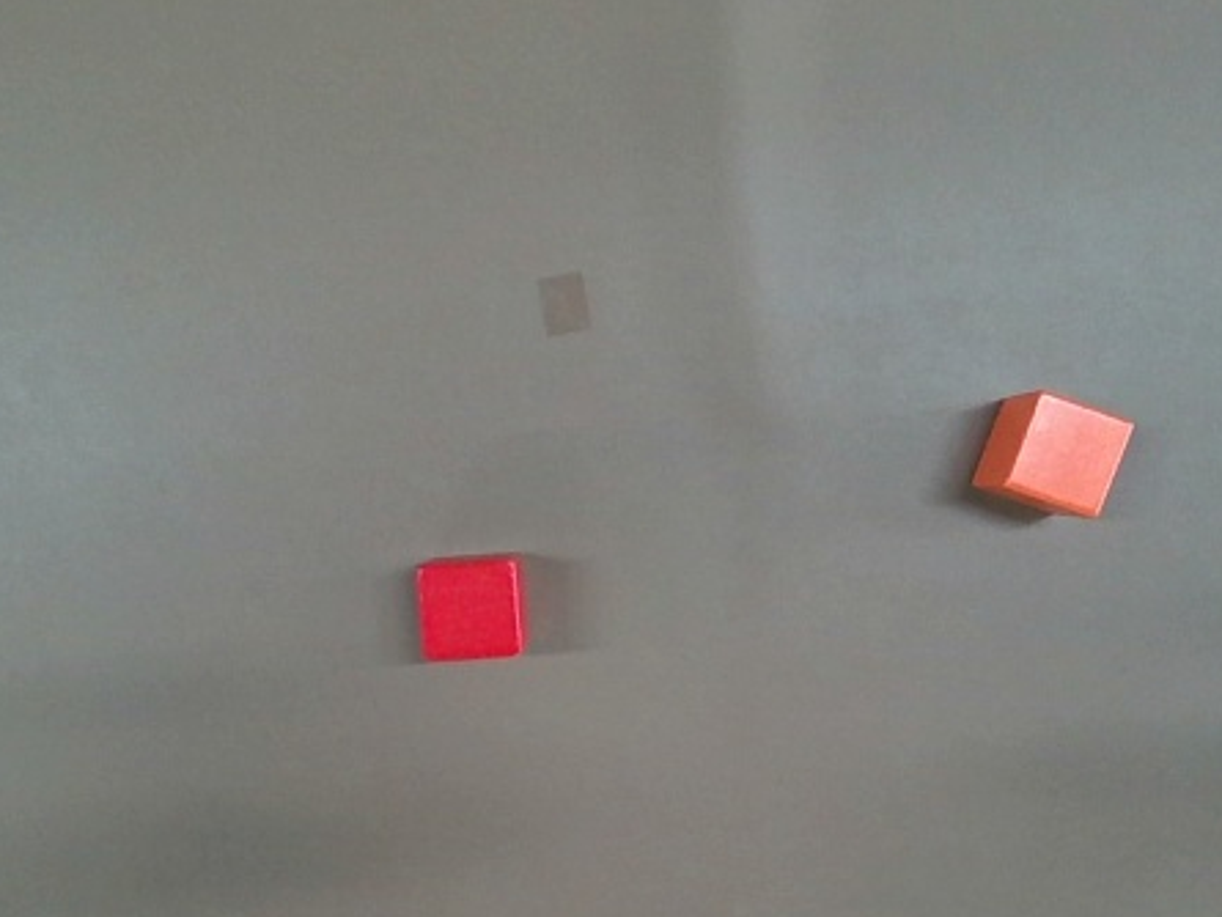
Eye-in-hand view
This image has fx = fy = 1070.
**Question:** The orange cube less wide than 10cm?
**Answer:** Yes

**Question:** For this image, determine the depth of the red block. Round it.
**Answer:** Approximately 53cm

**Question:** Checking: how far is the orange cube from my camera right now? Round it.
**Answer:** Approximately 52cm

